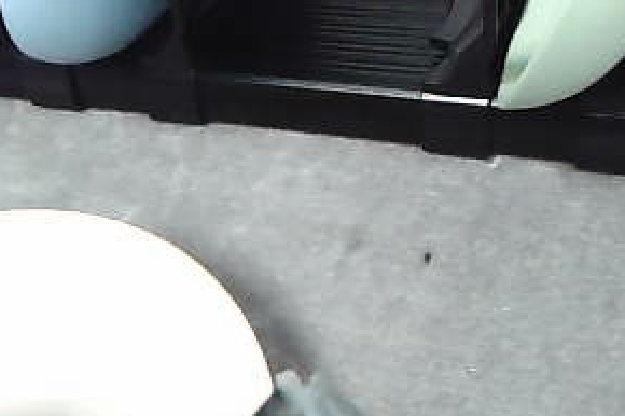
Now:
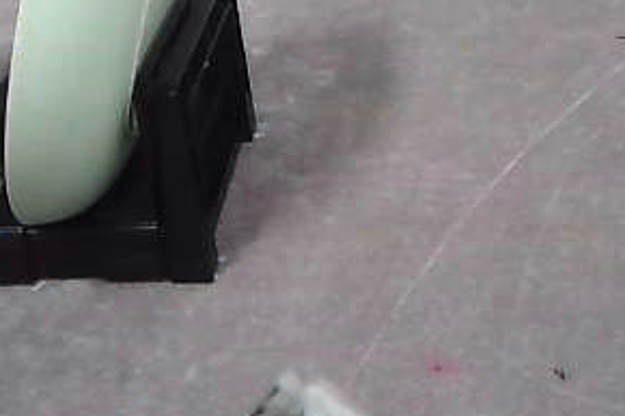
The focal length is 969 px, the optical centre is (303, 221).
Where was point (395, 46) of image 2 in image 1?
out of view
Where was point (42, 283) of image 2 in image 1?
[498, 160]
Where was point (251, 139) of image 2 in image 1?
out of view
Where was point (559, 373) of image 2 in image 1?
out of view
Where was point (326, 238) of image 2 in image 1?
out of view
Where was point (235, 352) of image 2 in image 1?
out of view
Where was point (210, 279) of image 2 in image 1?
out of view
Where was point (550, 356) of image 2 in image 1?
out of view
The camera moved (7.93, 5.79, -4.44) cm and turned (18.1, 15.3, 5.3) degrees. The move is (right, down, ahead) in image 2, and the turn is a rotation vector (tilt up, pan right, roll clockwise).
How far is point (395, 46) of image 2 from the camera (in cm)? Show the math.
Same point in image 1: out of view, so can't triangulate
Estimated depth ≈ 50.8 cm
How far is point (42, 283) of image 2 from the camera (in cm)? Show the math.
Same point in image 1: (498, 160)
Lens distortion: small
With the camera's turn undone = (498, 160) rotated by (-18.1, -15.3, -5.3) degrees = (245, 465)
Parallax in x = 245 - 42 = 203 px
Pixels from centre = 245 - 303 = -58 px
Depth = (focal length × move right - pixels from centre × move ahead) / parallax = (969 × 7.93 - (-58) × (-4.44)) / 203 = (7684.17 - 257.52) / 203 = 7426.65 / 203 = 36.6 cm
